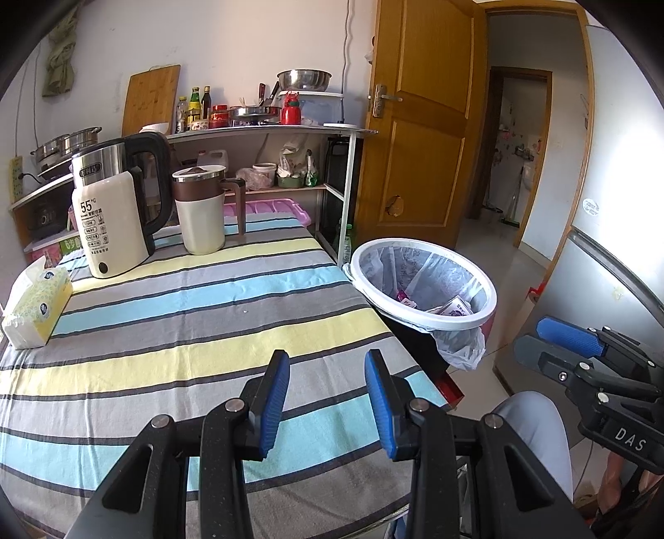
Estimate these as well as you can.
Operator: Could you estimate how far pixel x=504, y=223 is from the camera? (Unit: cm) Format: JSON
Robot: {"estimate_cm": 282.5}
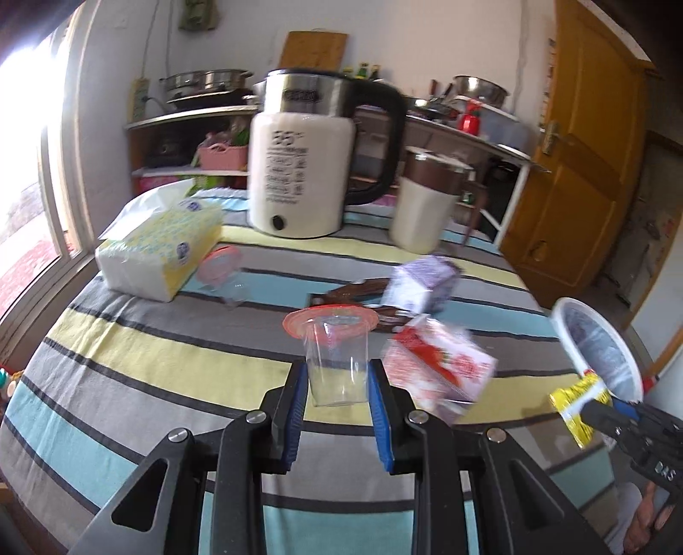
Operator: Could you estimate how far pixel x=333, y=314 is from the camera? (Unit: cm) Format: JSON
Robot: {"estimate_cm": 11.5}
